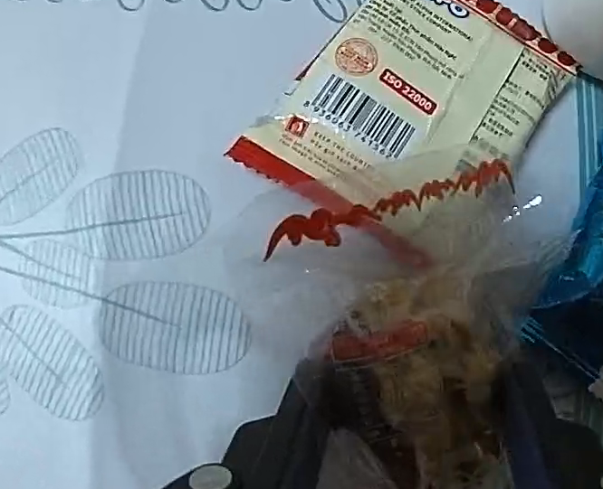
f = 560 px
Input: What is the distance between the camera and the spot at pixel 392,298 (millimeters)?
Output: roughly 110 millimeters
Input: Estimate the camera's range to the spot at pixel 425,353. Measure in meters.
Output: roughly 0.104 meters
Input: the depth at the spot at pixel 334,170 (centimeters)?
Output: roughly 13.9 centimeters
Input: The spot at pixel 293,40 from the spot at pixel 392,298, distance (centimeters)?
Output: roughly 8.0 centimeters
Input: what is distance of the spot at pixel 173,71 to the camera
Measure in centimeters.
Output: roughly 14.3 centimeters
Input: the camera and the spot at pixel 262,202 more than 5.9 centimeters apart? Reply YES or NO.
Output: YES
